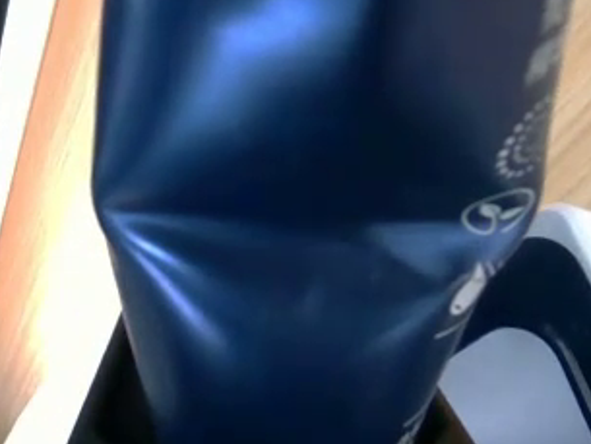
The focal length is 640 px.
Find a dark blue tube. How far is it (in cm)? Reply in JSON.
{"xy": [330, 61], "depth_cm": 4.4}
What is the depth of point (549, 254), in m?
0.110
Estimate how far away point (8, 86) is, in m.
0.321
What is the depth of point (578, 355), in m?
0.102
